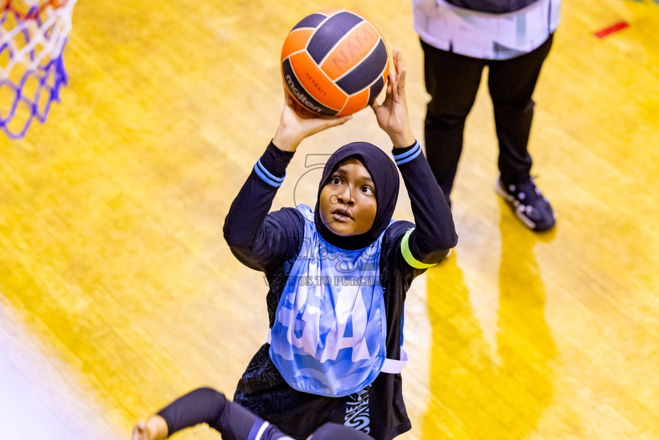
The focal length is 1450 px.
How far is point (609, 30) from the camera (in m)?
7.812
